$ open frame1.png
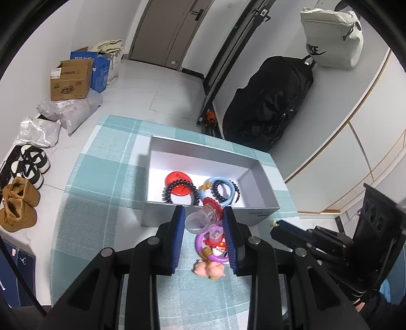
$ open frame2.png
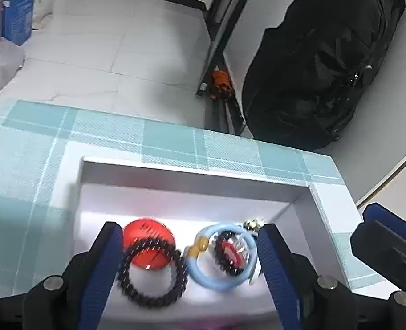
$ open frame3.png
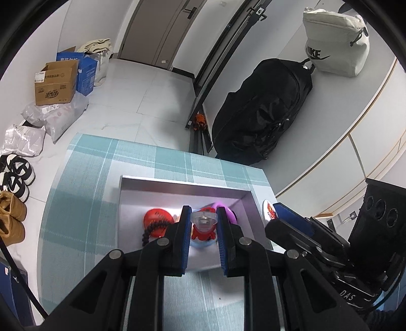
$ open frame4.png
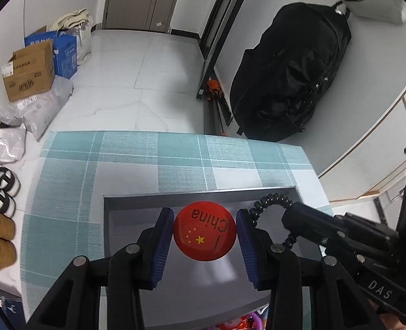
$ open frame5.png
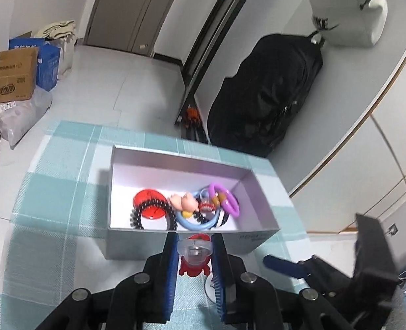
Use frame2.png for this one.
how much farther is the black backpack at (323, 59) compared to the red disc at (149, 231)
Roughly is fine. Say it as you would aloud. twenty-two centimetres
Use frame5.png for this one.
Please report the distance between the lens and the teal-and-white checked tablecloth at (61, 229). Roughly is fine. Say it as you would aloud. sixteen centimetres
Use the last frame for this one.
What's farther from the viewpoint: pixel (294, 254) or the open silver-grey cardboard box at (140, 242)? pixel (294, 254)
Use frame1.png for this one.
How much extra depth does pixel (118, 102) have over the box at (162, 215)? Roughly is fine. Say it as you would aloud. eighty-one centimetres
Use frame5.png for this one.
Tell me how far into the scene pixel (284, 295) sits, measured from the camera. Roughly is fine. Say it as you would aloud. six centimetres
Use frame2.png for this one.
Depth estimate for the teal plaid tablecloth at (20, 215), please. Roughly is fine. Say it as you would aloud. seventeen centimetres
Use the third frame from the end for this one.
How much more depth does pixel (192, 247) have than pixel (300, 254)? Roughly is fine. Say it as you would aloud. thirteen centimetres
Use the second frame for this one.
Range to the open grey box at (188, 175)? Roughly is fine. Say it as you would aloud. eighteen centimetres
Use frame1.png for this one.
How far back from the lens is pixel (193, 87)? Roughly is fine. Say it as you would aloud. one hundred seventy centimetres
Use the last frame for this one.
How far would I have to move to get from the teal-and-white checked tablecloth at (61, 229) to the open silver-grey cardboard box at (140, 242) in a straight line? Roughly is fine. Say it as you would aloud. nine centimetres
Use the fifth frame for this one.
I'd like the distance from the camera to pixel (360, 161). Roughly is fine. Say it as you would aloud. forty-nine centimetres
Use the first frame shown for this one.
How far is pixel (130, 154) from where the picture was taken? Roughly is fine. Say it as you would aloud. twenty-three centimetres
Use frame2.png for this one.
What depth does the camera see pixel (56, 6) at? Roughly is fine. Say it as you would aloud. one hundred thirty-four centimetres
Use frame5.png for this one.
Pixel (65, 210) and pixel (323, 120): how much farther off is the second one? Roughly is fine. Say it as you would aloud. twenty-nine centimetres
